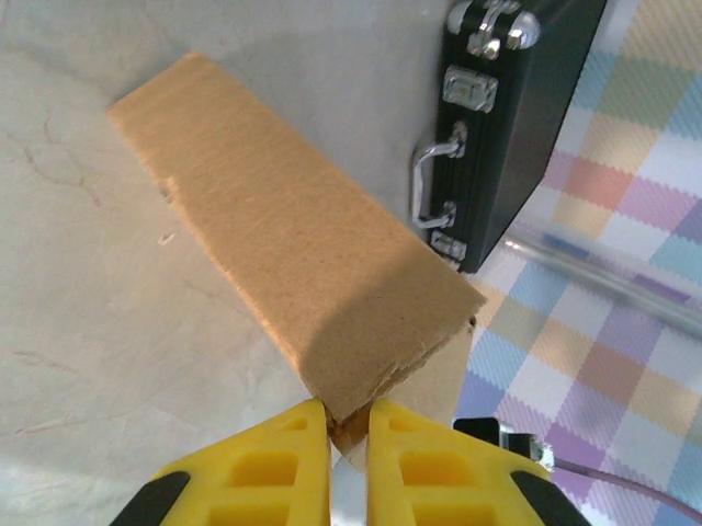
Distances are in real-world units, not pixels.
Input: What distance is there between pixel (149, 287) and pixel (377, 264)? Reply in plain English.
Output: Close to 147 millimetres.
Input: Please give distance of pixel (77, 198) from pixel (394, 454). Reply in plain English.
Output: Close to 149 millimetres.
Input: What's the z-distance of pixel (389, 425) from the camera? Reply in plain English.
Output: Maybe 80 millimetres.
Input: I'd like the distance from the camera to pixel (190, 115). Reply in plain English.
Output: The camera is 134 millimetres from pixel (190, 115).
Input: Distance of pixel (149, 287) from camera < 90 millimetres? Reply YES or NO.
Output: NO
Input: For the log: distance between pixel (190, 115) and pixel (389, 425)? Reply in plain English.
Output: Estimated: 110 millimetres.
